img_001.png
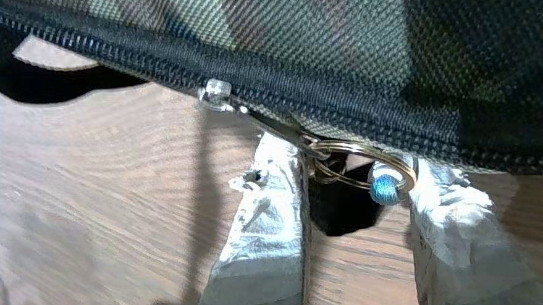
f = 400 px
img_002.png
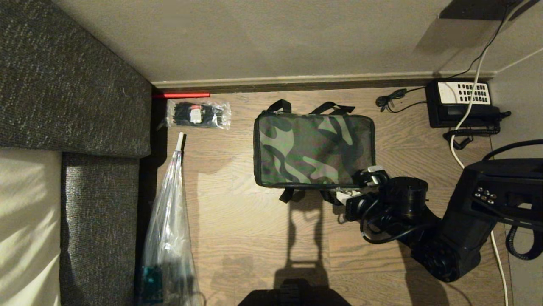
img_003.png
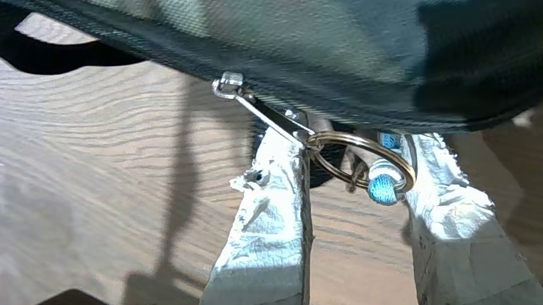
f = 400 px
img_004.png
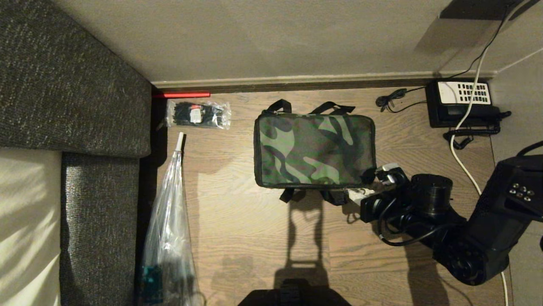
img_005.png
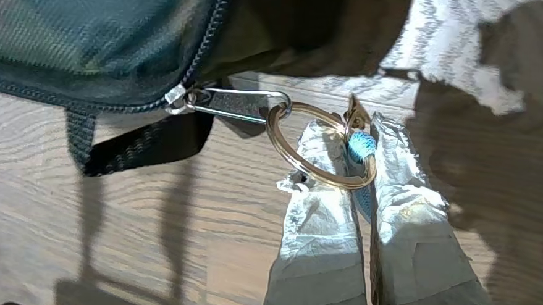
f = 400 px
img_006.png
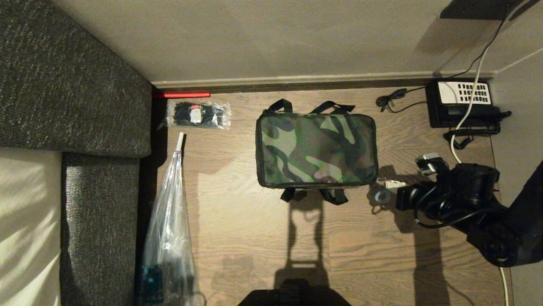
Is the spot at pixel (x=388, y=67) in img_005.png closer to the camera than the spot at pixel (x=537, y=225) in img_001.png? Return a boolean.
false

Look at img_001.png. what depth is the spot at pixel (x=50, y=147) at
about 39.1 centimeters

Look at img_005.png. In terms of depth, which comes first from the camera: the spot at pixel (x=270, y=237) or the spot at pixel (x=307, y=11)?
the spot at pixel (x=307, y=11)

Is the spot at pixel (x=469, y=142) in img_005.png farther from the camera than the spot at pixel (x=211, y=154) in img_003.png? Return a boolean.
false

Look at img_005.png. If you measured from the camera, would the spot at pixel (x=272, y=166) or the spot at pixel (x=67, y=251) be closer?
the spot at pixel (x=272, y=166)

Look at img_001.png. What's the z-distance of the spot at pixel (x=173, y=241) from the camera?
about 35.1 centimeters

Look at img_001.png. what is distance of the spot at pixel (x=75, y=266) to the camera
about 43.2 centimeters

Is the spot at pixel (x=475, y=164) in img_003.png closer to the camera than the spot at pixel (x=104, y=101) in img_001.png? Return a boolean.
true

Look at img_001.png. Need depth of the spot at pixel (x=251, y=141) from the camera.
about 28.3 centimeters

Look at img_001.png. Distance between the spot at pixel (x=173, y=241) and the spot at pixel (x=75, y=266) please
about 14.6 centimeters

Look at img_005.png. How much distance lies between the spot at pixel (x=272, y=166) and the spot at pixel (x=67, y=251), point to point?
about 24.8 centimeters

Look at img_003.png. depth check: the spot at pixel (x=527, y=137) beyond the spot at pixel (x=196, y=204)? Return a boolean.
false

